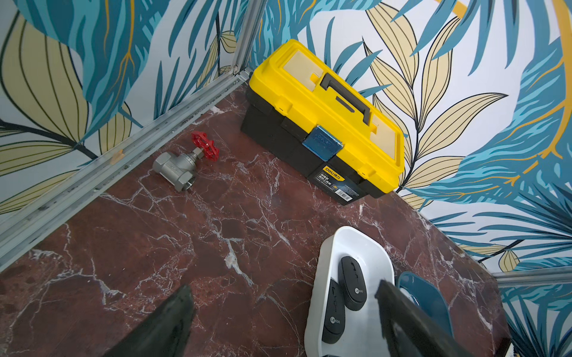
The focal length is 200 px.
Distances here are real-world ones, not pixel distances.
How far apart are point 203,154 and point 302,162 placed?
0.218 metres

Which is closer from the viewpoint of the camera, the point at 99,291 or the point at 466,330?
the point at 99,291

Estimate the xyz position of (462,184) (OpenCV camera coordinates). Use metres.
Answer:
(0.538, 0.020, 0.607)

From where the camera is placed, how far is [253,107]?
0.408m

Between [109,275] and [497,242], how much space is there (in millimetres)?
1056

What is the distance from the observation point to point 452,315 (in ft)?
1.809

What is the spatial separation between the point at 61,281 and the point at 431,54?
746 millimetres

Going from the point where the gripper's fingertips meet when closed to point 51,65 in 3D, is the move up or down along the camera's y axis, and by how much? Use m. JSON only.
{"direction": "up", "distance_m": 0.168}

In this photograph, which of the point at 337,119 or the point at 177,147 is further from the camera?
the point at 177,147

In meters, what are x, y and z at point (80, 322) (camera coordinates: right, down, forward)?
(-0.250, 0.165, 0.244)

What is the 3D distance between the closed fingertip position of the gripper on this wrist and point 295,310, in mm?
324

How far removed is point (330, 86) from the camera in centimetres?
43.8

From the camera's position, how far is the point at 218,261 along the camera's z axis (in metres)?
0.342

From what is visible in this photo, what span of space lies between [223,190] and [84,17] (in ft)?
0.918

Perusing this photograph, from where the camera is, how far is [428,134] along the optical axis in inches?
21.91

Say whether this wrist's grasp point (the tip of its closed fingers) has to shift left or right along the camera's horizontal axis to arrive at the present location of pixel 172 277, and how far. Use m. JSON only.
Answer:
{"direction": "left", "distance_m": 0.172}

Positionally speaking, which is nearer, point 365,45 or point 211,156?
point 211,156

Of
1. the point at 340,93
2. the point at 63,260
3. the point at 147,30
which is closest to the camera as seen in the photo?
the point at 63,260

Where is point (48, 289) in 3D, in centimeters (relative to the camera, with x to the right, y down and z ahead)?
(-28.9, 12.8, 24.3)

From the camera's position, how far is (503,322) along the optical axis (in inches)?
25.57

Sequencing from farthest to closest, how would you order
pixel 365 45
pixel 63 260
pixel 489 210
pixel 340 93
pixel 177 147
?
pixel 489 210
pixel 365 45
pixel 340 93
pixel 177 147
pixel 63 260

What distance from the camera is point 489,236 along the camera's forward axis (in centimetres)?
68.1

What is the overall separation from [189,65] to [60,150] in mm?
271

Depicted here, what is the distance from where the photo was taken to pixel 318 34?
51.0 centimetres

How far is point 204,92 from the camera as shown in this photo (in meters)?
0.544

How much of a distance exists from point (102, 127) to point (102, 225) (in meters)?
0.154

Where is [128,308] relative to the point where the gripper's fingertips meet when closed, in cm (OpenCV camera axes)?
(-21.1, 11.4, 17.3)
